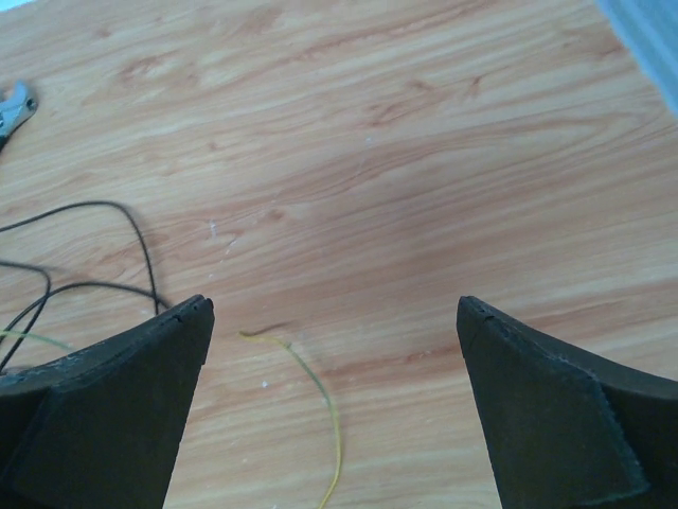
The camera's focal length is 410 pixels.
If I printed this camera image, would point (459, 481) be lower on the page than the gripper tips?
yes

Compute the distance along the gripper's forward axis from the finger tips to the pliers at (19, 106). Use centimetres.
24.6cm

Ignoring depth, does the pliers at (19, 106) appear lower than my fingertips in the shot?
no

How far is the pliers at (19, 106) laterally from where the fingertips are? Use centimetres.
27.1cm to the left

